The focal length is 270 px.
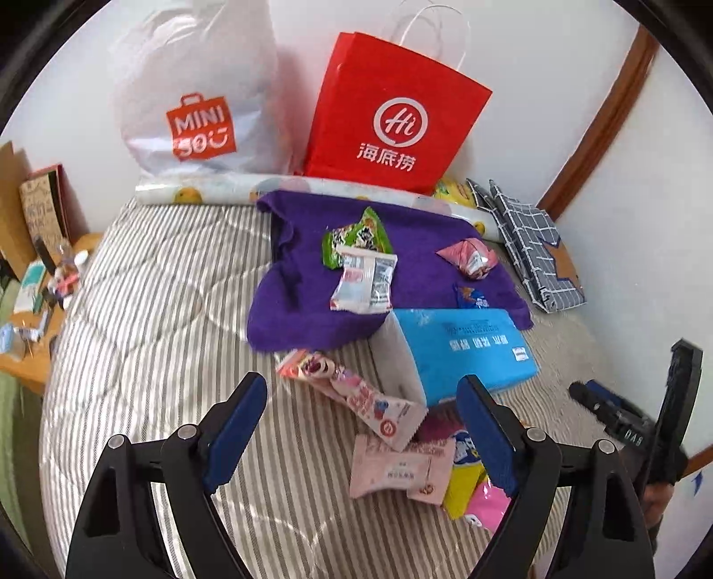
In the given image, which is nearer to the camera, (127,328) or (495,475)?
(495,475)

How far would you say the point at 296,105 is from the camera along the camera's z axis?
37.1 cm

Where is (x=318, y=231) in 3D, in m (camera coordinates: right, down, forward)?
(-0.058, -0.096, 0.351)

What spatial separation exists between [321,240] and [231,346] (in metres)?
0.180

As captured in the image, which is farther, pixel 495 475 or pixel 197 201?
pixel 197 201

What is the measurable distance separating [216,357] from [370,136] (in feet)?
1.189

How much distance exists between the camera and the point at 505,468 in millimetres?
62

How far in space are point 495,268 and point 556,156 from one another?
501 mm

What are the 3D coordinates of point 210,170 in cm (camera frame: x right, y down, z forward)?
(-20.8, -18.2, 30.0)

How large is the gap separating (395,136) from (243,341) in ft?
1.175

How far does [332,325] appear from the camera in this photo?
8.90 inches

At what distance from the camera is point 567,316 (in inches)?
18.09

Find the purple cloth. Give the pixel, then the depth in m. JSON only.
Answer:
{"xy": [302, 290], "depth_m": 0.280}

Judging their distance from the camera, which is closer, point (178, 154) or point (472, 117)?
point (178, 154)

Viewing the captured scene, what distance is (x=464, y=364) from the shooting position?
21.0 centimetres

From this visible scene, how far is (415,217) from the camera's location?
417mm

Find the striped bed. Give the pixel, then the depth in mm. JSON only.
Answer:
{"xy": [156, 311], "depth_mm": 210}

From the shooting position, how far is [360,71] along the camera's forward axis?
0.884 feet

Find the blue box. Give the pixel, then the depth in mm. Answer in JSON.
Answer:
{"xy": [467, 351], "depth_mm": 219}

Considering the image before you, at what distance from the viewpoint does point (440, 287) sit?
1.165 feet
